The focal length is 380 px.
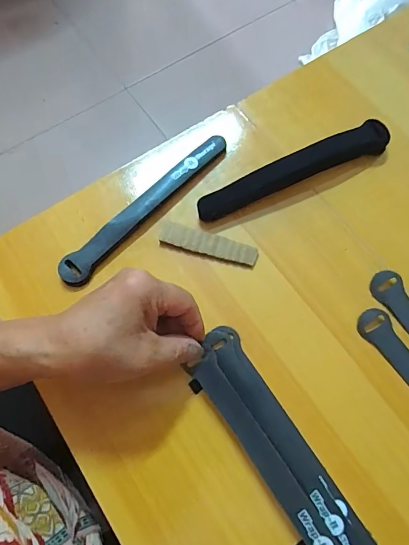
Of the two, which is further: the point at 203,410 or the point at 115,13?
the point at 115,13

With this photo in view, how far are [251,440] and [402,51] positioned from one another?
17.43 inches

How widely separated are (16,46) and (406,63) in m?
1.285

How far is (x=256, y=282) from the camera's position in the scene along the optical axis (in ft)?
1.097

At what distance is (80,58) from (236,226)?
53.68 inches

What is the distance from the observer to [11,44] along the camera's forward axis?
1.246m

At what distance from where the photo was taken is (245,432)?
0.955 feet

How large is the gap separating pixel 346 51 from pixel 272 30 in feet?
3.187

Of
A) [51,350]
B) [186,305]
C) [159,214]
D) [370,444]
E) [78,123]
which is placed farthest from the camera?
[78,123]

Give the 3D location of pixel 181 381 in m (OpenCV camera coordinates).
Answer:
(-0.018, 0.086, 0.301)

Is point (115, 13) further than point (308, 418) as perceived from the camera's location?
Yes

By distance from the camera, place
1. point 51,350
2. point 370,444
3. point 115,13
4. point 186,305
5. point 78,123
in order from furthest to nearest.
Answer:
point 115,13 → point 78,123 → point 370,444 → point 186,305 → point 51,350

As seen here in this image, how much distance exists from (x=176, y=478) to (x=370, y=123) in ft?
1.164

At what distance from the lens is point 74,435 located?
28.4 cm

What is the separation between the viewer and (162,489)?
0.278 meters

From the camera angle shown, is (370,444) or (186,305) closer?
(186,305)

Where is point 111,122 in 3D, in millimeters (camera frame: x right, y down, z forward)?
(-267, -431, 1093)

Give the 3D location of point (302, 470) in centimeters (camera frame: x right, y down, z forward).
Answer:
(7.2, 14.5, 28.0)

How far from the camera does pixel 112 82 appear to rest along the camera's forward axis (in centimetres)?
149.7

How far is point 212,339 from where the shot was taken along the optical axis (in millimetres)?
310

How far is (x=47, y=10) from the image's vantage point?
135.3 cm

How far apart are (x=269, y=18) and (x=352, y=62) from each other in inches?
38.81

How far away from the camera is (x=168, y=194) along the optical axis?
0.354m
